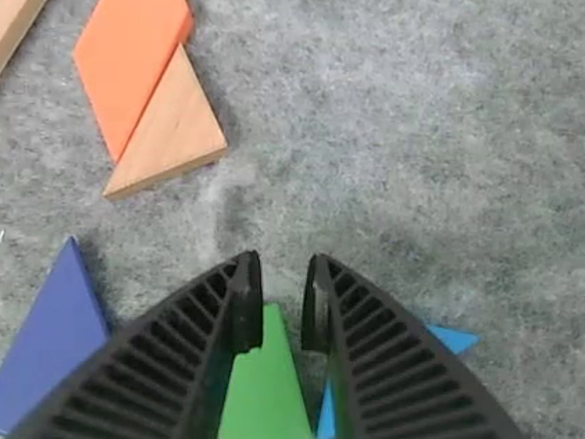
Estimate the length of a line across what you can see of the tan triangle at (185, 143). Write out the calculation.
Real span ≈ 2.4 cm
Edges: (140, 119), (215, 159)
Span in the image = √((215 - 140)² + (159 - 119)²) = 85 px
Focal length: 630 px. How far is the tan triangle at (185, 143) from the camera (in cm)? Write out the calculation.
Distance = focal length · real span / span in the image = 630 · 2.4 / 85 = 17.8 cm
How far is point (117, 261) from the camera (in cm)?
17.3
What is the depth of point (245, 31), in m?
0.19
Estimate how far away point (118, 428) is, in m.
0.08
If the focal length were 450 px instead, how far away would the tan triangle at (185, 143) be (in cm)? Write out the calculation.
Distance = focal length · real span / span in the image = 450 · 2.4 / 85 = 12.7 cm
